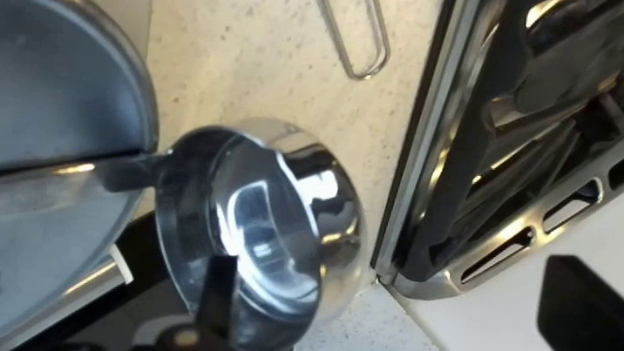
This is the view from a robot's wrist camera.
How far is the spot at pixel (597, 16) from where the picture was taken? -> Around 34.8 centimeters.
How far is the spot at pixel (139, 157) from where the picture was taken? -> Around 17.8 centimeters.
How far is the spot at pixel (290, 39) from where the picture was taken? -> Around 26.0 centimeters.
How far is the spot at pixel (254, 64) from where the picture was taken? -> Around 25.6 centimeters.
